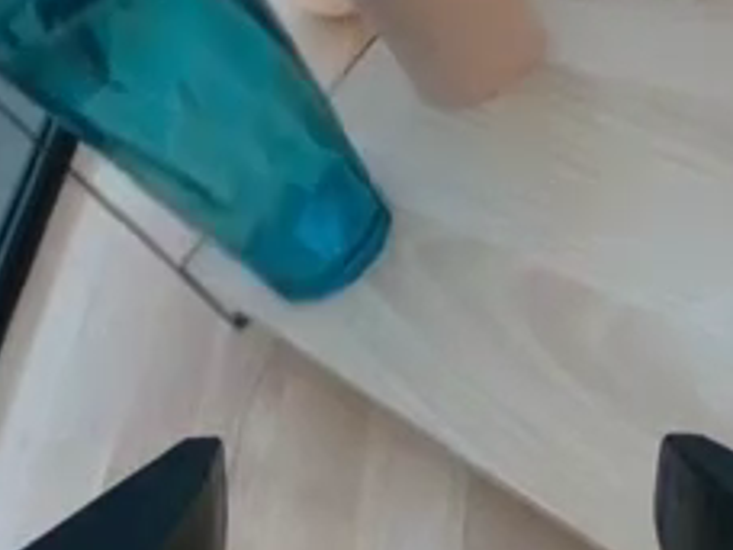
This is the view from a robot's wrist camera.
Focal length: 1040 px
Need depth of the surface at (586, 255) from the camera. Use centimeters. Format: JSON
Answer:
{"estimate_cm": 35.9}
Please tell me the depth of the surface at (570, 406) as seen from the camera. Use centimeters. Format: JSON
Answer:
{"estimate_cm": 32.5}
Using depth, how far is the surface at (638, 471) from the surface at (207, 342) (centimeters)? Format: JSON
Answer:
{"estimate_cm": 25.2}
